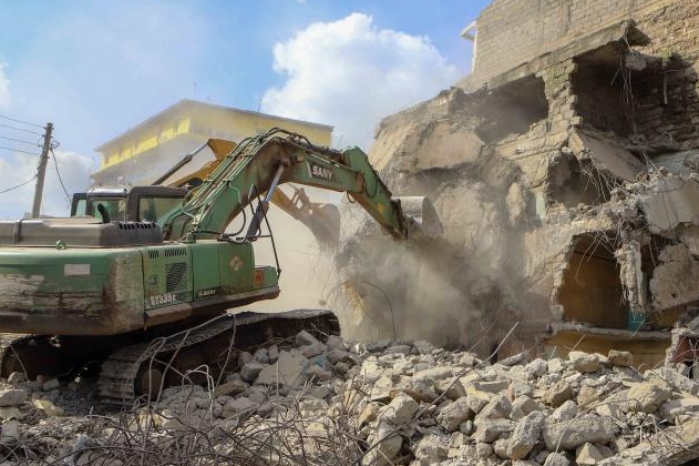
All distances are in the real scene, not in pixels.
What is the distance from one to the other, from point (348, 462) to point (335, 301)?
25.6 feet

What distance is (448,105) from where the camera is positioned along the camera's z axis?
12615 mm

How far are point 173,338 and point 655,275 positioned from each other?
6790 millimetres

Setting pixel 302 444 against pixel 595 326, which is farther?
pixel 595 326

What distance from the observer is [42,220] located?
7.46 m

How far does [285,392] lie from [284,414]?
1.29 meters

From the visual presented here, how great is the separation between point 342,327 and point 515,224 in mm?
3433

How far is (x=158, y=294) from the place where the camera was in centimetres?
665

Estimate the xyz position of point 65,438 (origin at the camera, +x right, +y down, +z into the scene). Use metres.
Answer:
(-2.07, 1.52, 5.19)

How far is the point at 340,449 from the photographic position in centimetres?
398

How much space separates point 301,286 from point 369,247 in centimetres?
167

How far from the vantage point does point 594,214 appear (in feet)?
31.7

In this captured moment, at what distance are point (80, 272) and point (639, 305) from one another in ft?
24.2

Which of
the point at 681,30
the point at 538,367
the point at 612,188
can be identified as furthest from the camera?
the point at 681,30

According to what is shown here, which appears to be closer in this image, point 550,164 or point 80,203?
point 80,203

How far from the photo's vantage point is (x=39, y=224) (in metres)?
7.17

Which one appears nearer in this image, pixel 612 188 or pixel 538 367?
pixel 538 367

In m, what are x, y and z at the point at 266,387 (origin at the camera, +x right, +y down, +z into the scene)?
(-0.75, 1.42, 6.25)

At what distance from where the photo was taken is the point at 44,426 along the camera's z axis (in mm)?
5537

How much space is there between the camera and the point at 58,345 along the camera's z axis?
7893 mm

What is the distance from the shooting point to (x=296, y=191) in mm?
10159

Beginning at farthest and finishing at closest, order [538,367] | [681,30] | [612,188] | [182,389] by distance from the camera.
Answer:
[681,30] → [612,188] → [182,389] → [538,367]

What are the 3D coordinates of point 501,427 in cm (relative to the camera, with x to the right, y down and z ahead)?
(90, 116, 389)
